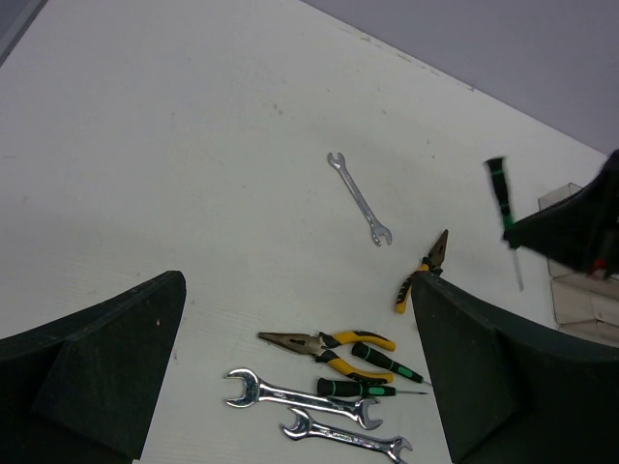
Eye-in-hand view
Is the direct distance between the pliers @ (302, 343) and the gripper's fingertips over 67 centimeters? Return a boolean.
False

Given a maximum fingertip travel of 16 centimeters, is the silver wrench @ (304, 429) out of reach of the gripper? Return a boolean.
True

